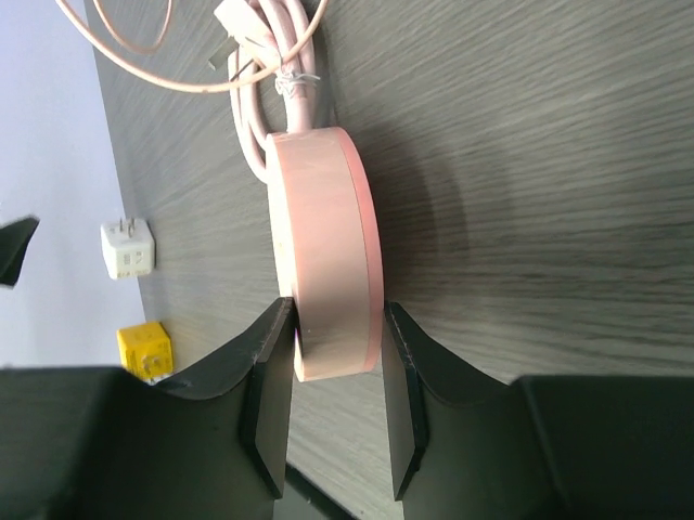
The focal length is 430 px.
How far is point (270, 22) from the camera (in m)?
0.197
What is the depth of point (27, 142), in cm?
67.6
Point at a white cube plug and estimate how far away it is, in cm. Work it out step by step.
Location: (126, 238)
Edges: (124, 219), (132, 276)
Apparent size = √((132 - 124)² + (276 - 219)²) = 58 px
True size ≈ 7.7 cm
Depth = focal length · true size / apparent size = 430 · 7.7 / 58 = 57.1 cm
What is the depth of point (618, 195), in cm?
10.9
